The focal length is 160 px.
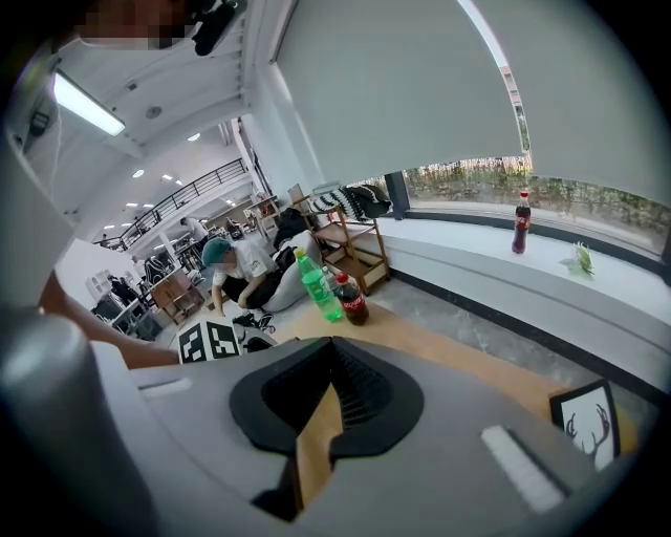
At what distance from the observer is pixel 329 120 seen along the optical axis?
1.089 meters

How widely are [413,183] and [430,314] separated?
933 millimetres

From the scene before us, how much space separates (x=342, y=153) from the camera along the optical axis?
1.239 meters

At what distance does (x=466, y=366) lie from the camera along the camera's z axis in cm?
22.4

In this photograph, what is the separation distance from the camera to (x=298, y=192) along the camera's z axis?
2.127 m

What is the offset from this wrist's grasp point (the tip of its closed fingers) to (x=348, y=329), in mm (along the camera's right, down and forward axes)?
(46, 134, 320)

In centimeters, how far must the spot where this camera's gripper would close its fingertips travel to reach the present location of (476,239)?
88.8

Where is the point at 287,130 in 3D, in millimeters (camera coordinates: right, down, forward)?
(-523, -1483, 1416)

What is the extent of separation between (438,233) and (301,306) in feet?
3.981

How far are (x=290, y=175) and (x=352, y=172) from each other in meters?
1.141

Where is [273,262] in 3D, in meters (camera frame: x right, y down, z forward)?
(-0.598, -0.009, 1.476)

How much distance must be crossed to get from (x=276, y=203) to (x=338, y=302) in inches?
117.42

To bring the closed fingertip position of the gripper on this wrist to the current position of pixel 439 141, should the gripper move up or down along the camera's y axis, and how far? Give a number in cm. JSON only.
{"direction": "up", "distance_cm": 66.4}

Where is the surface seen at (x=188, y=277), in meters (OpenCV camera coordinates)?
(-2.765, 0.260, 2.349)

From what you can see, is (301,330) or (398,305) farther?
(398,305)

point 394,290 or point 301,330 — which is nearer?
point 301,330

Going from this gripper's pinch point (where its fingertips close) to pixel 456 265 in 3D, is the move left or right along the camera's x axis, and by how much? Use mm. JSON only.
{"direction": "right", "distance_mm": 624}

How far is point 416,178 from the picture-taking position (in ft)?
3.279

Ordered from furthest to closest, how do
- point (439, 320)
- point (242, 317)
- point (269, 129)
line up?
1. point (269, 129)
2. point (242, 317)
3. point (439, 320)

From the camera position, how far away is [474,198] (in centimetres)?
72.2

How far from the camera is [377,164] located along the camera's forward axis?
1003 mm

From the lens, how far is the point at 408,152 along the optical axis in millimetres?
766

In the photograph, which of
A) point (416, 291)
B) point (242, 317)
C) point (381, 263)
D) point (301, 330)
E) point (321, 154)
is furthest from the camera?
point (321, 154)

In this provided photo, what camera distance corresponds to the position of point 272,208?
9.737ft

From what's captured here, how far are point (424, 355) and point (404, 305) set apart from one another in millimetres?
760

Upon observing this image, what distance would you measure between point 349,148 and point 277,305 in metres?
1.496

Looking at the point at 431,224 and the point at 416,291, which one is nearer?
the point at 431,224
